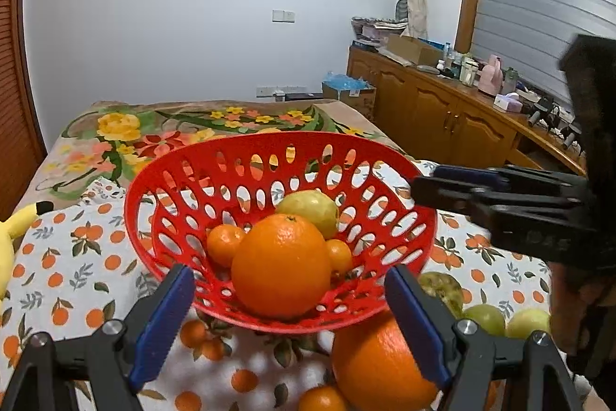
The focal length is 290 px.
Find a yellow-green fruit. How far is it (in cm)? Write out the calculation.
Position in the image: (310, 208)
Endpoints: (285, 196), (337, 222)
Span in pixels = √((337 - 285)² + (222 - 196)²) = 58 px
Real span ≈ 5.7 cm
Depth = focal length × real span / span in pixels = 290 × 5.7 / 58 = 28.5 cm
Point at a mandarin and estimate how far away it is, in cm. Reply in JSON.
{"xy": [323, 409], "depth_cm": 14.7}
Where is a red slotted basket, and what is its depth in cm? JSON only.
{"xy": [275, 142], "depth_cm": 32.2}
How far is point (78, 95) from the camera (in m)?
1.606
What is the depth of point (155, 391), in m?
0.163
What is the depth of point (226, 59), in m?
1.909
